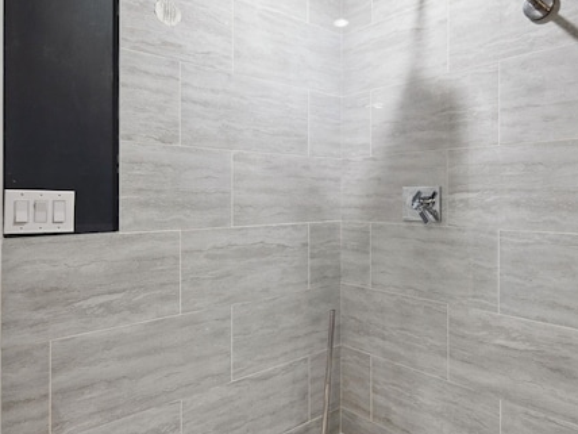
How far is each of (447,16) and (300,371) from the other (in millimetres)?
1465

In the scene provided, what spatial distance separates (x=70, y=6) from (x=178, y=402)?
1.22 m

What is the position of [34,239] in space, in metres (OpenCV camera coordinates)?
(-0.66, 0.06, 1.21)

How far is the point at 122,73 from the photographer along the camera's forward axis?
52.2 inches

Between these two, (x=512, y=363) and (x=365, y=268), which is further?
(x=365, y=268)

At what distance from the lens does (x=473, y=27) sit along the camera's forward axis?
54.0 inches

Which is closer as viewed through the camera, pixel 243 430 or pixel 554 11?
pixel 554 11

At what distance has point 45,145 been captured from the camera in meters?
1.22

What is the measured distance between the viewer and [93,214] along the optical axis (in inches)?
51.0

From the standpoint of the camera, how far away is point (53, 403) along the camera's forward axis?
4.07 feet

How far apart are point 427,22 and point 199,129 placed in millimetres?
913

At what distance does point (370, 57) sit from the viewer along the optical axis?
1751 mm

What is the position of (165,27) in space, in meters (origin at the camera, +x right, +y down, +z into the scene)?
(-0.38, -0.60, 1.40)

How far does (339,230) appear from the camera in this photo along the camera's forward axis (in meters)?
1.88

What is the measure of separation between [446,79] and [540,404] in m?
1.10

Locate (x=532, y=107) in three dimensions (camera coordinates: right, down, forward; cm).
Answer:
(74, -33, 122)

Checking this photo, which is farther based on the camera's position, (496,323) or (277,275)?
(277,275)

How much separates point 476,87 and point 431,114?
187mm

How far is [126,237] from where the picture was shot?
135cm

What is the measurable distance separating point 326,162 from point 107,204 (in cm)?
88

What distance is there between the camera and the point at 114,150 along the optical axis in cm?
132
